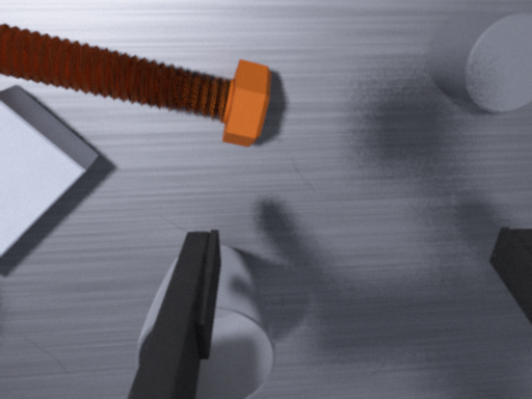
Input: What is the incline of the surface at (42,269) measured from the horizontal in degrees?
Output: 0
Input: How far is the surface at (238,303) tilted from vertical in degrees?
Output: 2
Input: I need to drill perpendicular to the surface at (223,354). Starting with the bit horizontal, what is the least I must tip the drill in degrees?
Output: 7
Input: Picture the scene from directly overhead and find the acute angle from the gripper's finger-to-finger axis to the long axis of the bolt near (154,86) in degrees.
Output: 15
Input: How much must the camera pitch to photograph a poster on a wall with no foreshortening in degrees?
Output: 65
